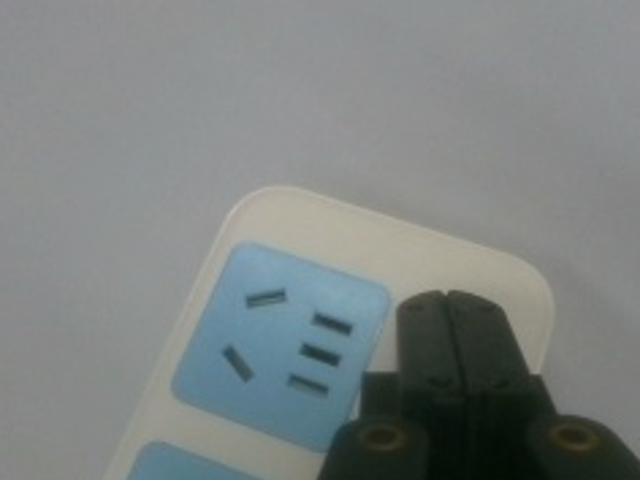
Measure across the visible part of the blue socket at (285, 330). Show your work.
Real size ≈ 3.4 cm
Opposite edges: (249, 427), (312, 262)
Apparent size = sqrt((312 - 249)^2 + (427 - 262)^2) = 177 px
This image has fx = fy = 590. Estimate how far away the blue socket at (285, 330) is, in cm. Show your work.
Distance from the camera = focal length * real size / apparent size = 590 * 3.4 / 177 = 11.3 cm
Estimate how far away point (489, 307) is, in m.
0.113
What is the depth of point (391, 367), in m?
0.107
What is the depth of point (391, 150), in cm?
15.7
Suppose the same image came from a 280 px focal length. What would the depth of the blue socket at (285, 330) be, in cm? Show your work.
Distance from the camera = focal length * real size / apparent size = 280 * 3.4 / 177 = 5.4 cm
